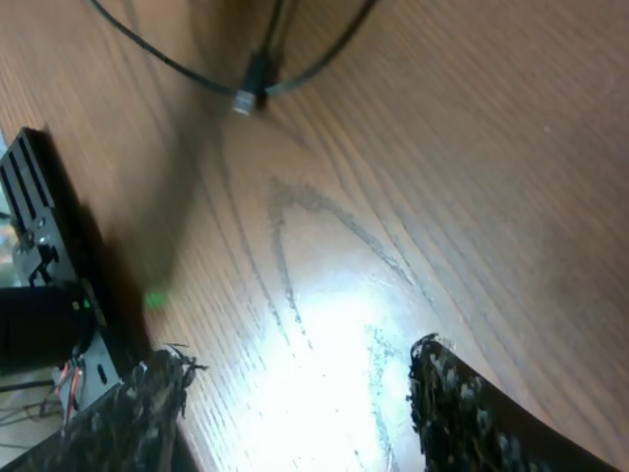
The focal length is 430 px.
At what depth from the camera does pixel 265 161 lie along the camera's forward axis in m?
0.283

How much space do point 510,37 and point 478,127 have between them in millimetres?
48

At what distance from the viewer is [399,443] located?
0.232m

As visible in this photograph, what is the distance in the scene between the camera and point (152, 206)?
32.8cm

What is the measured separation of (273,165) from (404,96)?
0.092 metres

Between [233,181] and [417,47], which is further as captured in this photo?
[233,181]

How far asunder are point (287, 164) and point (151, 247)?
13.4 centimetres

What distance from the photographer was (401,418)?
23.2 cm

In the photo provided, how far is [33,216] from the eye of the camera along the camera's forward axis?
37.3 cm

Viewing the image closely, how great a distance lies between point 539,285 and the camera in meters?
0.209

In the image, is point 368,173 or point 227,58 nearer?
point 368,173

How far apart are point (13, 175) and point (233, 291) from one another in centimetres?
27.4

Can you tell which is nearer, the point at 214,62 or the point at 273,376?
the point at 273,376

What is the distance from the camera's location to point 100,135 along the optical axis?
364mm

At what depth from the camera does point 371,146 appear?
0.251 meters

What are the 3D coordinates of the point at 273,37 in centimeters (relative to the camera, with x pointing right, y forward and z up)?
(-2.9, 28.8, 13.6)

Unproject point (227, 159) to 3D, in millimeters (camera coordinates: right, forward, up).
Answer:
(-62, 298, 54)
